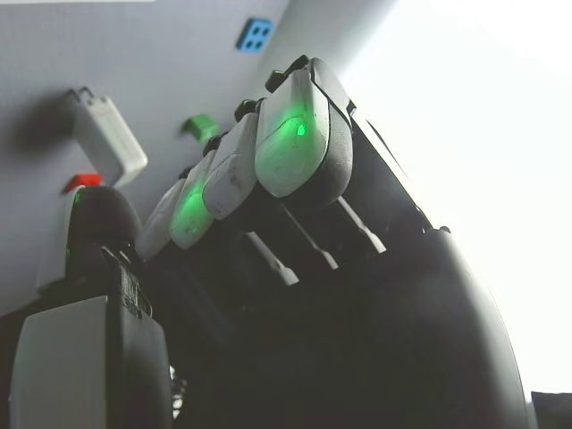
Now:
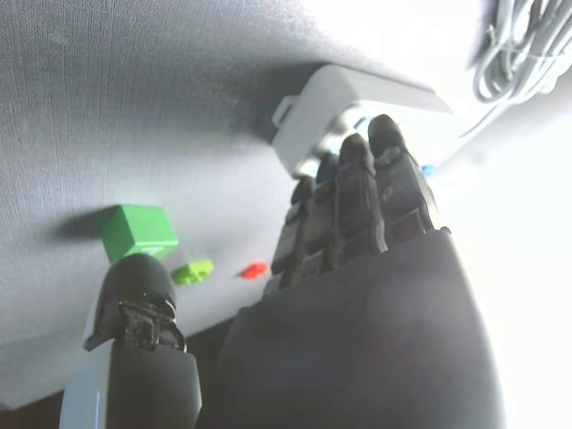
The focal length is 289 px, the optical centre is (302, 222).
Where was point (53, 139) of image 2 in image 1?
out of view
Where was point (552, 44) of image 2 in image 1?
out of view
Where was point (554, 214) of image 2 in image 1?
[409, 77]
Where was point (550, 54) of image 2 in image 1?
out of view
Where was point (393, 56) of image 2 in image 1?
out of view
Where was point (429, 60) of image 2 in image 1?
out of view
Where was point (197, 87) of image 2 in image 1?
out of view
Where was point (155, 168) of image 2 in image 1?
out of view
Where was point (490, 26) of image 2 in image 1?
out of view
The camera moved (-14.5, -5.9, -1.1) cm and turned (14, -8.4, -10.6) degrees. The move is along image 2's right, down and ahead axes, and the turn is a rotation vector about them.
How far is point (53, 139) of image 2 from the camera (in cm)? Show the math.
Same point in image 1: out of view, so can't triangulate
Depth ≈ 11.6 cm
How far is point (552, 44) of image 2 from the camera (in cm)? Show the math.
Same point in image 1: out of view, so can't triangulate
Depth ≈ 18.8 cm
